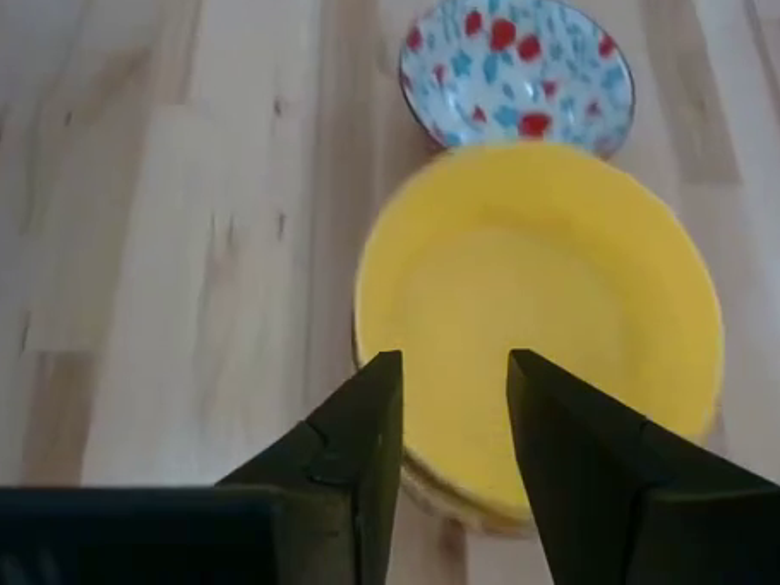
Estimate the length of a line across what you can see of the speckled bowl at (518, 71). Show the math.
True span ~ 12.3 cm
Edges: (400, 63), (629, 75)
Apparent span = sqrt((629 - 400)**2 + (75 - 63)**2) = 229 px
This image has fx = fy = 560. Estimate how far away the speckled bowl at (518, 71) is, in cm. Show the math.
Distance = focal length * true span / apparent span = 560 * 12.3 / 229 = 30.1 cm
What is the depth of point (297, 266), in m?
0.29
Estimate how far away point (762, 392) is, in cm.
28.5
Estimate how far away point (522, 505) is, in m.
0.15
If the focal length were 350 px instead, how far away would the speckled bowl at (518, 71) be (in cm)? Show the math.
Distance = focal length * true span / apparent span = 350 * 12.3 / 229 = 18.8 cm
